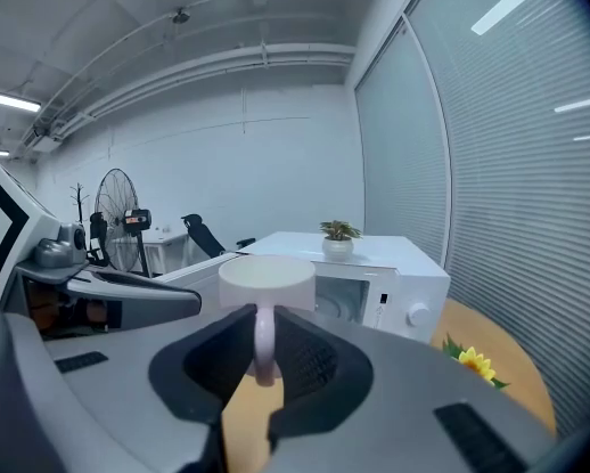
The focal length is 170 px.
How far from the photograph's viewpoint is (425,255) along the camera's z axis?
349mm

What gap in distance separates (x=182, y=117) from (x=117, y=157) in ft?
4.52

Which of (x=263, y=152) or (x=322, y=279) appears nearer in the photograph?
(x=322, y=279)

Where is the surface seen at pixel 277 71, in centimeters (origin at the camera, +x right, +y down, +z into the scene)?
(-15.9, -215.2, 166.9)

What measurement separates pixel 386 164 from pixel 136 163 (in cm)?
321.9

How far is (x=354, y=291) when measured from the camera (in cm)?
58.3

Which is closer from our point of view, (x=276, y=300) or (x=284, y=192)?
(x=276, y=300)

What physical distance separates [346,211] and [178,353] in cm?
210.1

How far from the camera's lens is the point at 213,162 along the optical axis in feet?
6.11

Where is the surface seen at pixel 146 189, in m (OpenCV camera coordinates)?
(-2.116, -0.640, 1.864)

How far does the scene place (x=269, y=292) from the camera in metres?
0.11

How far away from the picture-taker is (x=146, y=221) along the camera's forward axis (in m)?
0.98

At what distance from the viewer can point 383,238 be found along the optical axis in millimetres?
501

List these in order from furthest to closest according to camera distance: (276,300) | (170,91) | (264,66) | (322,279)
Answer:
(170,91), (264,66), (322,279), (276,300)

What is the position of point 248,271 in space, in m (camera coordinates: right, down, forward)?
(-0.035, 0.027, 0.127)

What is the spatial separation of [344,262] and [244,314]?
270 mm

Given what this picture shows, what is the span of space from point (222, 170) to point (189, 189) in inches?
20.55

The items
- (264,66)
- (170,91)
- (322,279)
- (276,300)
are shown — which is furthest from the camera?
(170,91)

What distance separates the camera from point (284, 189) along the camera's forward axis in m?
1.97

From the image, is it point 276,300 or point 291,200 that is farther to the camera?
point 291,200

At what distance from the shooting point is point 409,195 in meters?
1.13

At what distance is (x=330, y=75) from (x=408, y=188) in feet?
6.17

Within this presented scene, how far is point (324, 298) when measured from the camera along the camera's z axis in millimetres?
573
